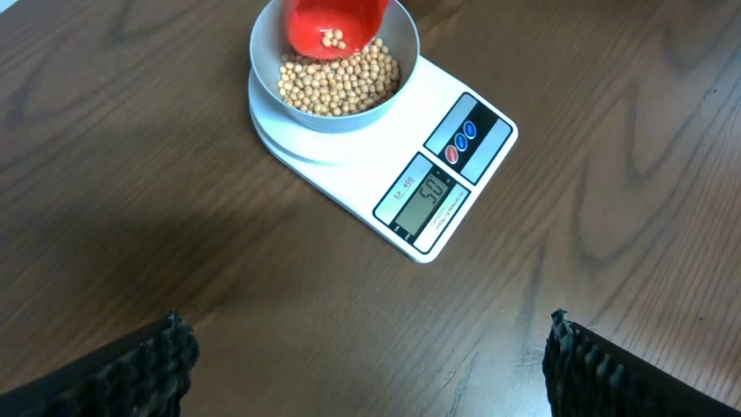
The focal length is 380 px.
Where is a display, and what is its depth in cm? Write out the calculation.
Pixel: (425, 200)
Opposite edges: (405, 228), (440, 179)
Span in pixels = √((440 - 405)² + (228 - 179)²) = 60 px
Actual span ≈ 5.1 cm
Depth = focal length × actual span / span in pixels = 380 × 5.1 / 60 = 32.3 cm
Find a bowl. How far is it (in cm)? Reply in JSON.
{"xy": [269, 41], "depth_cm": 28.2}
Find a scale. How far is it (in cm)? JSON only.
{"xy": [405, 169], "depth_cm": 30.9}
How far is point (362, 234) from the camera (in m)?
0.31
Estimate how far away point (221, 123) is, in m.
0.34
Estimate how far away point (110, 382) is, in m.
0.07
